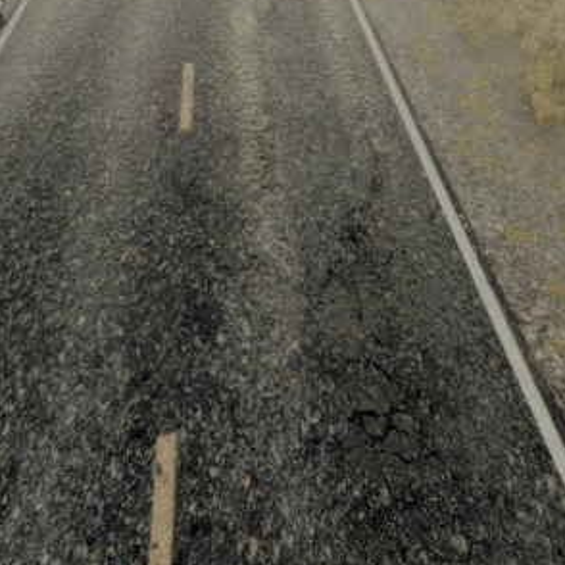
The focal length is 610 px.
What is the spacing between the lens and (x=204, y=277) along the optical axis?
780cm

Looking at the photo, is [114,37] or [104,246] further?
[114,37]

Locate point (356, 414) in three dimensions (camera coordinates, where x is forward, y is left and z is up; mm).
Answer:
(6452, -773, -1252)

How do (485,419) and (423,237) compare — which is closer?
(485,419)

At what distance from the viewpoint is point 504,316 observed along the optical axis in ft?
23.5

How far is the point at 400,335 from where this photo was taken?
7.03m

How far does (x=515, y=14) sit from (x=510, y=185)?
19.1 ft

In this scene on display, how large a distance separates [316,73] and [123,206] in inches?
176

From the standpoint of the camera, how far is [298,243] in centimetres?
808

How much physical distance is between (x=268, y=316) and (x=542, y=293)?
340 cm

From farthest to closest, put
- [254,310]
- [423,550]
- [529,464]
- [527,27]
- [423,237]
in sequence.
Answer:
[527,27], [423,237], [254,310], [529,464], [423,550]

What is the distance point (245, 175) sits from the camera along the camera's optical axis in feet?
29.7

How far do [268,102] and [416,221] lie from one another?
147 inches

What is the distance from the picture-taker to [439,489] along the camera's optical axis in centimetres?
590

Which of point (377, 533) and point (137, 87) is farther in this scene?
point (137, 87)

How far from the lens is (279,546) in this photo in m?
5.74

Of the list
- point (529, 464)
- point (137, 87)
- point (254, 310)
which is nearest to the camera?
point (529, 464)

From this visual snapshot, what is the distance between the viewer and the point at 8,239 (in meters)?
8.61

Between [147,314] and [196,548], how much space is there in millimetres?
2624

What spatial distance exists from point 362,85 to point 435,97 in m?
1.38

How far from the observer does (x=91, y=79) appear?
11246 mm

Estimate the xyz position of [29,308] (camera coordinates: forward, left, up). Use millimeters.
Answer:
(7768, 2762, -190)

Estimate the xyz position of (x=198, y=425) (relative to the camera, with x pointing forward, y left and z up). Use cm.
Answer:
(654, 73, -129)
